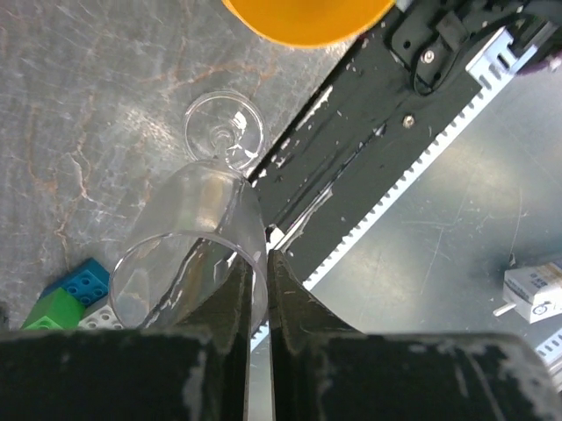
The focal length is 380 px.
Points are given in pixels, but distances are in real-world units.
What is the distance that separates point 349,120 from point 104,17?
0.209 m

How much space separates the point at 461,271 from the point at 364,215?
15.1 cm

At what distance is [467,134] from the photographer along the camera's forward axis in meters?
0.362

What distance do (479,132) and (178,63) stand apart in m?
0.279

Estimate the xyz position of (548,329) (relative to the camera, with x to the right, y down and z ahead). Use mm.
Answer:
(358, 159, 514)

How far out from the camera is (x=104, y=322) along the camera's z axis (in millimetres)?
344

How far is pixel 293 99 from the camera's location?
32.1 cm

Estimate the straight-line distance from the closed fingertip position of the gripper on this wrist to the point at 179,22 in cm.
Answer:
21.8

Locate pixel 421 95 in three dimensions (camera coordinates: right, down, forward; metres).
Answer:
(0.119, -0.099, 0.327)

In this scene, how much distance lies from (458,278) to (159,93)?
14.82 inches

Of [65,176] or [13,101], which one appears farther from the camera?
[65,176]

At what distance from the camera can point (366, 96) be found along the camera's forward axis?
1.079ft

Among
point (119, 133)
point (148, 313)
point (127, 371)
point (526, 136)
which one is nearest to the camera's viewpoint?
point (127, 371)

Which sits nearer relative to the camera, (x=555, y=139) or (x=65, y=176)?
(x=65, y=176)

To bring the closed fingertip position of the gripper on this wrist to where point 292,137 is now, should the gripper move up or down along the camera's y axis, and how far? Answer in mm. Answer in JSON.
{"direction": "up", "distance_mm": 84}

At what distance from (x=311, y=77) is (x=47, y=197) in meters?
0.249

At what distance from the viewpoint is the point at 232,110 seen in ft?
1.038

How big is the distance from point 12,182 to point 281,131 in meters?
0.233

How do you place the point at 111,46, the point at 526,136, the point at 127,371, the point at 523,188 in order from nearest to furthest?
1. the point at 127,371
2. the point at 111,46
3. the point at 526,136
4. the point at 523,188

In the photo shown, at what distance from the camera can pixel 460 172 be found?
1.242 feet

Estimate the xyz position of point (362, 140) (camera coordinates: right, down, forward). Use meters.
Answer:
(0.073, -0.063, 0.346)

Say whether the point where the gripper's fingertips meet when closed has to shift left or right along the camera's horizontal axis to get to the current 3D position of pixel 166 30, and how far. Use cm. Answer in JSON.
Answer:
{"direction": "left", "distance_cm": 8.0}

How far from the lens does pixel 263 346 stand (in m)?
0.093

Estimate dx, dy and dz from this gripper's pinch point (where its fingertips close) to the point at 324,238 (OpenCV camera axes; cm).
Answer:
(5.0, 0.9, 23.7)

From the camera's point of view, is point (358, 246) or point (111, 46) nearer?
point (111, 46)

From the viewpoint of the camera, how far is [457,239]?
41.6 centimetres

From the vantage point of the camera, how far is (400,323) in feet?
1.511
